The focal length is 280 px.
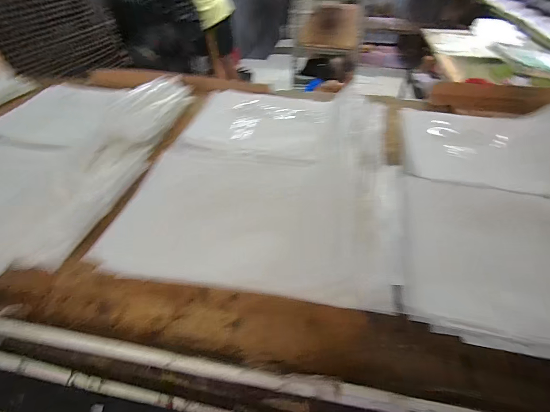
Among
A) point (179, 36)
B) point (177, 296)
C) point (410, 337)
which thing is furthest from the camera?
point (179, 36)

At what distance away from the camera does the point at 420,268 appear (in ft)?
0.862

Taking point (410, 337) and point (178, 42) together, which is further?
point (178, 42)

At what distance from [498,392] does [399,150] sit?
28.9 cm

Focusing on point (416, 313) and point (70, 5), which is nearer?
point (416, 313)

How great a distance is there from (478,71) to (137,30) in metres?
2.350

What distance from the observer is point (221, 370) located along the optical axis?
210 millimetres

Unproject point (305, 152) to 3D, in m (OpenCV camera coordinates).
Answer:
(0.041, -0.072, 0.374)

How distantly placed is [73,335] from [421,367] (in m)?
0.277

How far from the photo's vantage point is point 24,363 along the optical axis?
20.78 inches

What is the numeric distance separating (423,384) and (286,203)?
0.199m

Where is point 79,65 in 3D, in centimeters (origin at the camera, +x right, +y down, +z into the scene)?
(-131.3, -94.2, 187.2)

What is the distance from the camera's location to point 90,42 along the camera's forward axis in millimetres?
1926

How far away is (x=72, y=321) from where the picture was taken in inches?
9.34

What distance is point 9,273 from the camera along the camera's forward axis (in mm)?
262

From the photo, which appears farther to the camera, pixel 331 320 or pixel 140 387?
pixel 140 387

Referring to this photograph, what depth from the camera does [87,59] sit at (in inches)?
75.46

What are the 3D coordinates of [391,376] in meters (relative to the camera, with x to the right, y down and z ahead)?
(0.084, 0.124, 0.202)

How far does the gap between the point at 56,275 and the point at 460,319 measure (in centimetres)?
36.4

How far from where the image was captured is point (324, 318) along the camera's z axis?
0.763ft

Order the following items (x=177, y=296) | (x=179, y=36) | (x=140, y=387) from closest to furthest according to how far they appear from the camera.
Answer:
(x=177, y=296) → (x=140, y=387) → (x=179, y=36)

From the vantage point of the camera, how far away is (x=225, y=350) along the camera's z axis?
22.1 cm

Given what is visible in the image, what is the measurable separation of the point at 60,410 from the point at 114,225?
5.078 feet
